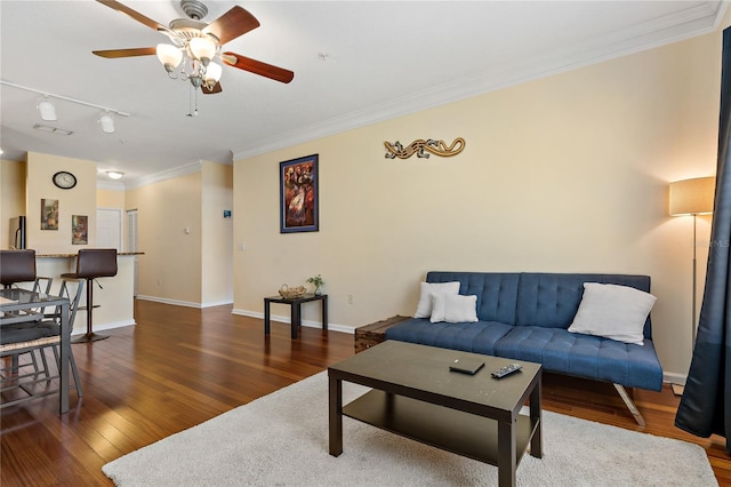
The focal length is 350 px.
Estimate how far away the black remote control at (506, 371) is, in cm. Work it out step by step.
Edges: (491, 377), (521, 366)
True size across the view ≈ 15.9 cm
Size in the image = sqrt((521 - 491)^2 + (377 - 366)^2) = 32 px
Distance = focal length * true size / size in the image = 350 * 15.9 / 32 = 173.9 cm
